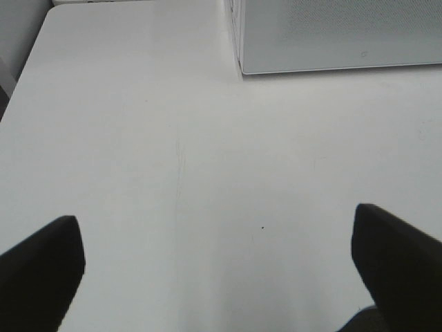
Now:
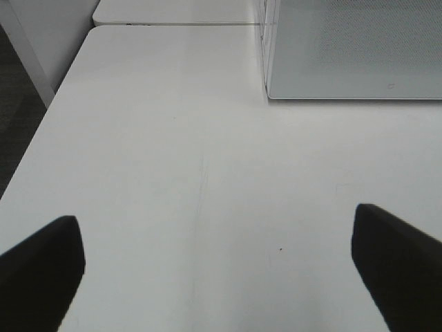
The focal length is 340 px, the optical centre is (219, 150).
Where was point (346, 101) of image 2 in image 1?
[320, 71]
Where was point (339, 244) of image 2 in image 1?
[319, 216]
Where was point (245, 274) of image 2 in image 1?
[228, 254]
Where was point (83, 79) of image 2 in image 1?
[45, 64]
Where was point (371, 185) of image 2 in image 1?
[348, 155]
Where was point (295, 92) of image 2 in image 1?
[269, 65]
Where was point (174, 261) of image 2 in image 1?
[156, 247]
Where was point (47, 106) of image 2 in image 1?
[9, 96]
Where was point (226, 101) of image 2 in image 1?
[199, 79]
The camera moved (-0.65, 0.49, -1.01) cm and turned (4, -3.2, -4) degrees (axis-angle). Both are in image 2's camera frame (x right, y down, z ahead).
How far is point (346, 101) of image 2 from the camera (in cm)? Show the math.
In image 1: (320, 71)
Lens distortion: small
Corrected for the turn = (320, 71) rotated by (-4, 3.2, 4) degrees = (344, 102)
Disparity in x = 344 - 346 = -2 px, too small to triangulate
Depth ≈ 54.5 cm
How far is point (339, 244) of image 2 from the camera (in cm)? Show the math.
In image 1: (319, 216)
Lens distortion: small
Corrected for the turn = (319, 216) rotated by (-4, 3.2, 4) degrees = (336, 250)
Disparity in y = 250 - 244 = 6 px, too small to triangulate
Depth ≈ 39.2 cm
